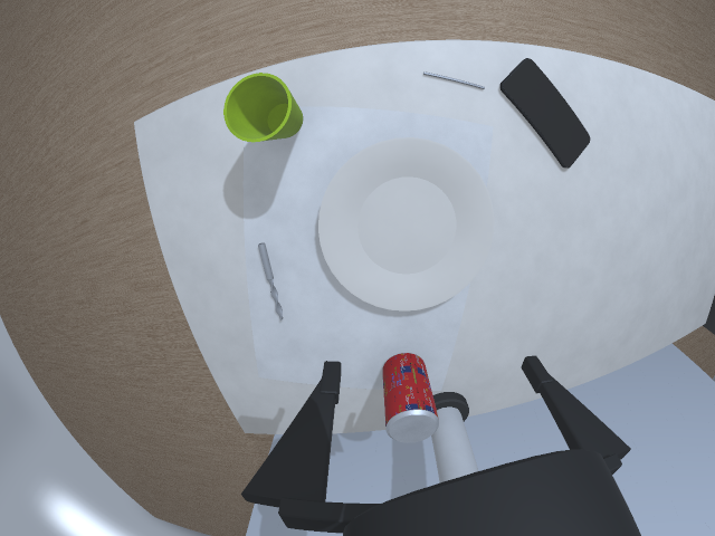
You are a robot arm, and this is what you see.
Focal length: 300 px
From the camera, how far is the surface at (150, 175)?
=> 13 inches
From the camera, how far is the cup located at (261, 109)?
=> 11 inches
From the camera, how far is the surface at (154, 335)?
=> 57 inches
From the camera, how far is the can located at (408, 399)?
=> 13 inches
